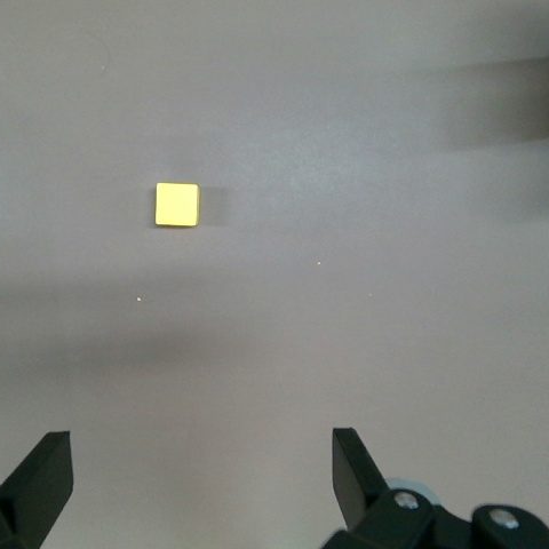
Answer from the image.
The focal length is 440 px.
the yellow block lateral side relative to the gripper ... left
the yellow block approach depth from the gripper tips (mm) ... 379
